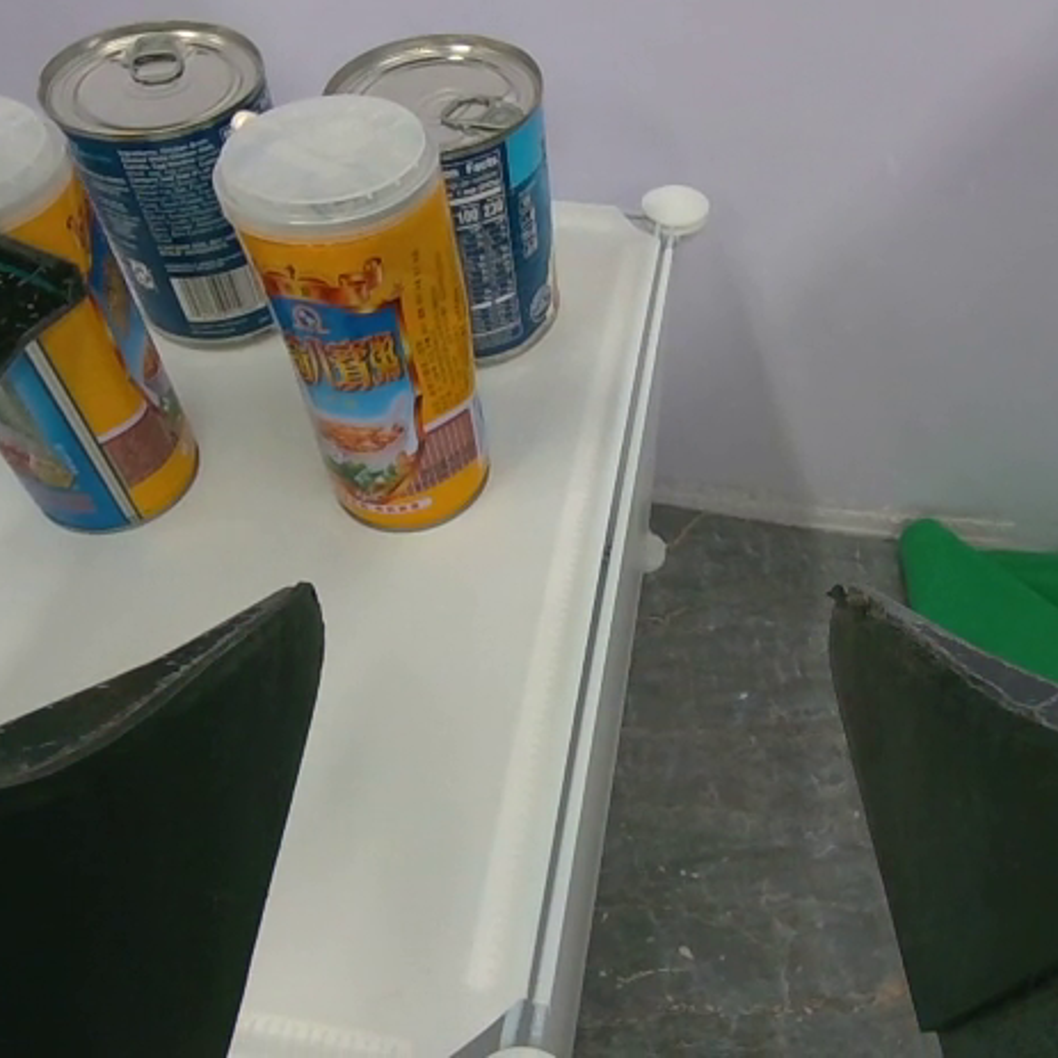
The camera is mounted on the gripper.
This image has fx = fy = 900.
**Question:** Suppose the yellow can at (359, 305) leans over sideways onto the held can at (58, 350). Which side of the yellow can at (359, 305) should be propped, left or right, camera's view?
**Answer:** left

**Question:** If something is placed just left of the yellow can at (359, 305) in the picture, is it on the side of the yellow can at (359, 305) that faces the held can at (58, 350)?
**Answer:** yes

